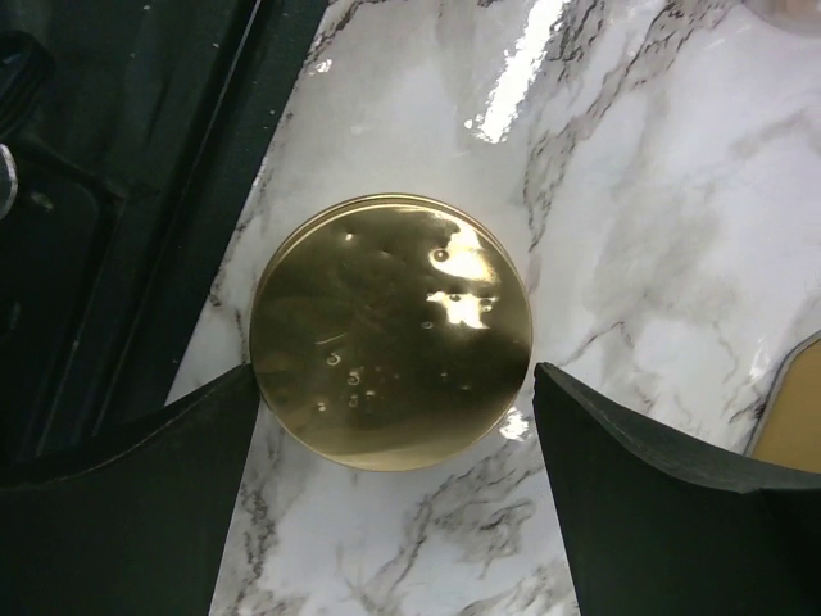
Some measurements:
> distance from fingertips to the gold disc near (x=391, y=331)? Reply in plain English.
Distance is 0.017 m.
